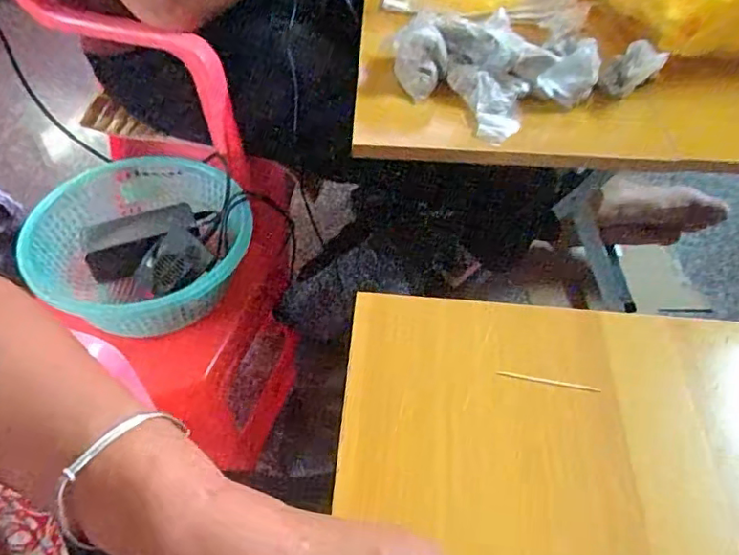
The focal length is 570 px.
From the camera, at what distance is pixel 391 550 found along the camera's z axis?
18.3 centimetres

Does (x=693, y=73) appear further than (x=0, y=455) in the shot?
Yes

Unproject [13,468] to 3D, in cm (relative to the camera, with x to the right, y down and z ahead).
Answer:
(-14.3, 7.7, 23.1)

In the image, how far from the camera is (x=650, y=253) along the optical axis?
1.119 metres

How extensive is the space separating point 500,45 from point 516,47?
0.015 metres

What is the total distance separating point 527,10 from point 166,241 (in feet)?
1.611

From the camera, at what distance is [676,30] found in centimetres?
57.7

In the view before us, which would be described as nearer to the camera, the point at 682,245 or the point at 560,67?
the point at 560,67

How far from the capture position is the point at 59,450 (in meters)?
0.229

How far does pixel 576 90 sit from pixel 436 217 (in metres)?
0.320

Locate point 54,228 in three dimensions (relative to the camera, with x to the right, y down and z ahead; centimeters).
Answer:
(-37.6, -5.9, 68.3)

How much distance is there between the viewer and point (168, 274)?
2.038ft

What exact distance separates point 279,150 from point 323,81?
120 millimetres

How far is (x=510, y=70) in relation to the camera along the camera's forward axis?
1.799 ft

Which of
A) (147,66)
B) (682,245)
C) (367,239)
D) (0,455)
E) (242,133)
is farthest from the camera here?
(682,245)

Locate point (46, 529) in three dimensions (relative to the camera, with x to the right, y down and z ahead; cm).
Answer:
(-18.2, 14.2, 32.3)

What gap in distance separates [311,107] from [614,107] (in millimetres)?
361

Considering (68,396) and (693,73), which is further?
(693,73)

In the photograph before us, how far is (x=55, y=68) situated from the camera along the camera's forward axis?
5.110ft

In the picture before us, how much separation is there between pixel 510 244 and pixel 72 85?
4.441 ft

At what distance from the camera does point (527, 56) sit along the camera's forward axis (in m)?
0.538

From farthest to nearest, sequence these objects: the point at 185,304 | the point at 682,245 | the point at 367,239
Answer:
the point at 682,245, the point at 367,239, the point at 185,304

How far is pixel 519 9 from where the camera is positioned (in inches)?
25.70
